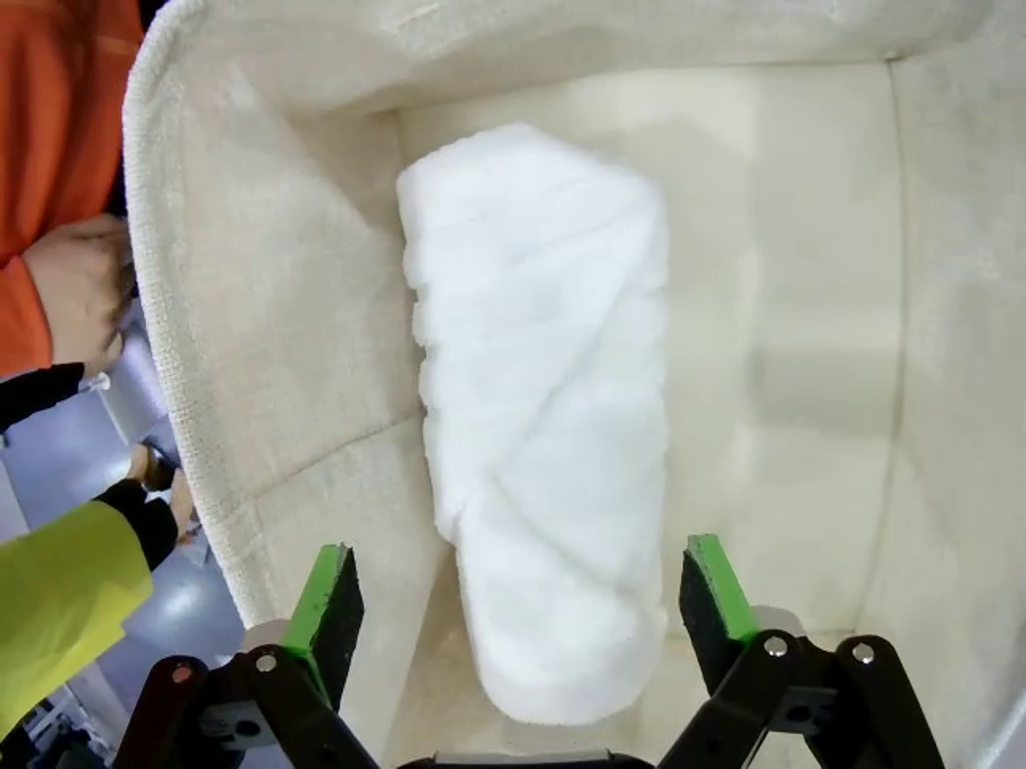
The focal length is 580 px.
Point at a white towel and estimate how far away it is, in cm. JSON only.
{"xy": [545, 417], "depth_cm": 17.5}
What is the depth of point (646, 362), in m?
0.177
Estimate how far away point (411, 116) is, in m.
0.212
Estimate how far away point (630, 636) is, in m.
0.194
